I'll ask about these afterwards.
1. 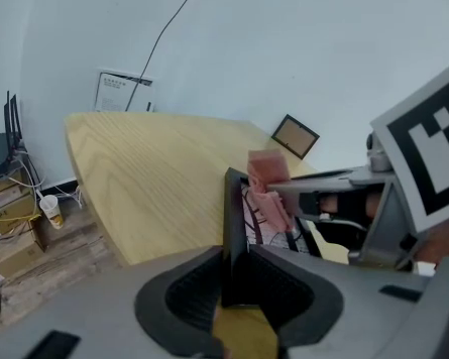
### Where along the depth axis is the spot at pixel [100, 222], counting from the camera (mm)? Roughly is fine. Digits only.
91

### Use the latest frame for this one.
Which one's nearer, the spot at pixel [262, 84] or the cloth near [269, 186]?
cloth near [269, 186]

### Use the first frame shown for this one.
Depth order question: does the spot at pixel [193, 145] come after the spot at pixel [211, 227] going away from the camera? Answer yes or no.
Yes.

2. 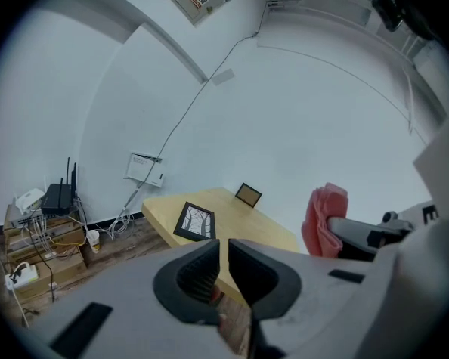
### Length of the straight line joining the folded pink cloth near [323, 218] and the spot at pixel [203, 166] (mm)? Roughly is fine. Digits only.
857

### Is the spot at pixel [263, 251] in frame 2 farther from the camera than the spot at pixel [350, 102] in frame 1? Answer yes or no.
No.

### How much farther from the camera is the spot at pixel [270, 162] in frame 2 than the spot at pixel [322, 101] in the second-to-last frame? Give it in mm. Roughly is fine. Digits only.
270

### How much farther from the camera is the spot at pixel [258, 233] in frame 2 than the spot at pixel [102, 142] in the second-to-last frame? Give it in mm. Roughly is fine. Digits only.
312

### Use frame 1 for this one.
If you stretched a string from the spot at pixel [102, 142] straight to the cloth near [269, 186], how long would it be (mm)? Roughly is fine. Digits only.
192

